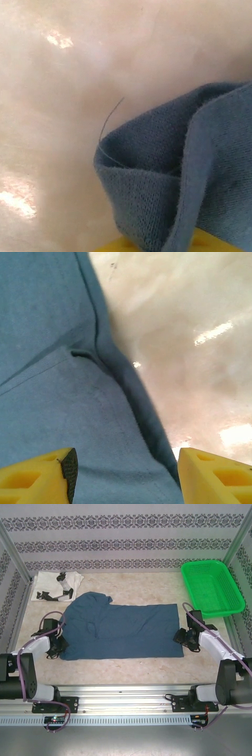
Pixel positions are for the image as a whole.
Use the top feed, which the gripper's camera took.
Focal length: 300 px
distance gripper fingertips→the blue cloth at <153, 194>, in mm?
about 33 mm

